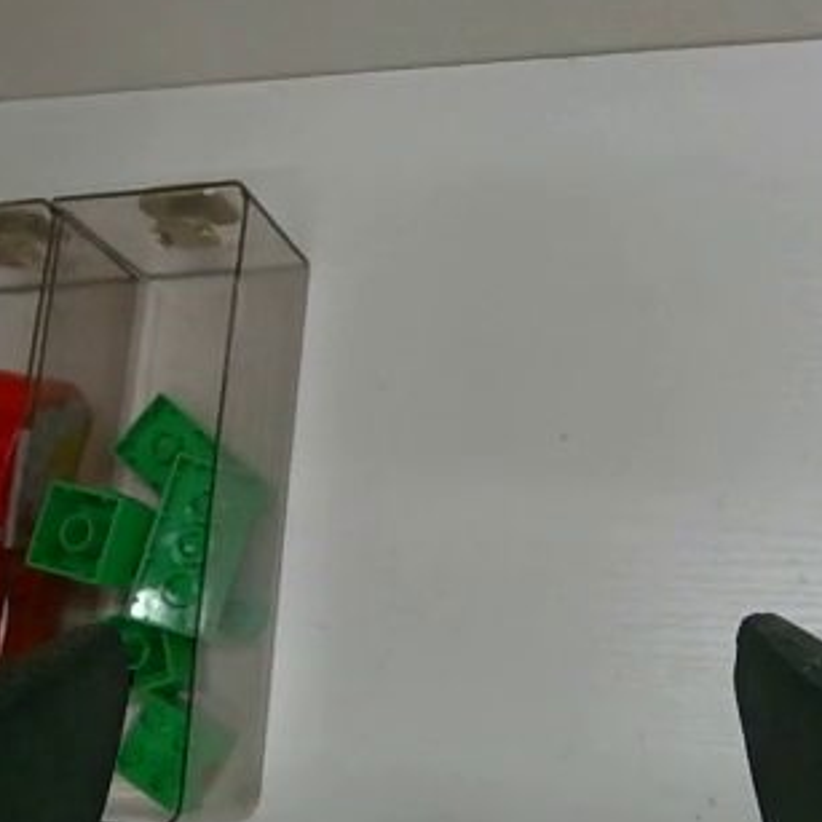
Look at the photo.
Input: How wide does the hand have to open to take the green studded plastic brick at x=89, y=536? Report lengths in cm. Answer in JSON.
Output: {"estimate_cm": 3.9}
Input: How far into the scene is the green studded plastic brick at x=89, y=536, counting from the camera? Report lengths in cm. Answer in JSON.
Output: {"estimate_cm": 37.2}
